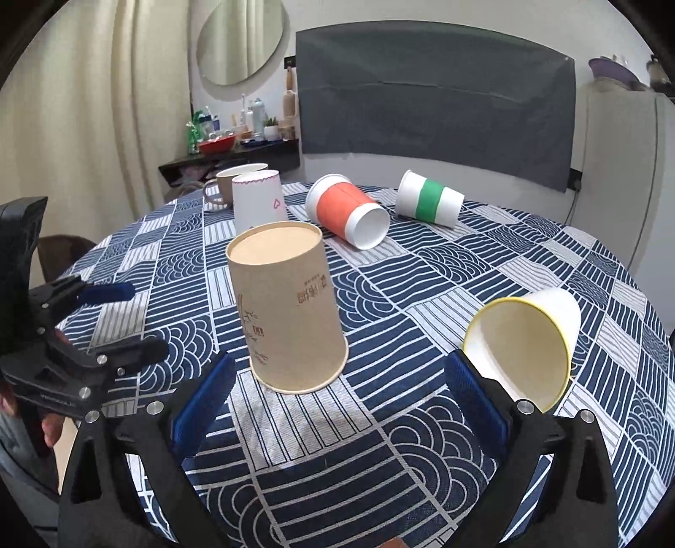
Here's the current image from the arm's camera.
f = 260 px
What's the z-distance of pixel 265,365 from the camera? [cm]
14.2 centimeters
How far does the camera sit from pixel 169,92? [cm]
83.7 centimeters
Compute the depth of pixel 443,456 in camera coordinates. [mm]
111 millimeters
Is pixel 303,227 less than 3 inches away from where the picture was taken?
No
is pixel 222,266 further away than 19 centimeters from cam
Yes
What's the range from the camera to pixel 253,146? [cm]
92.1 centimeters
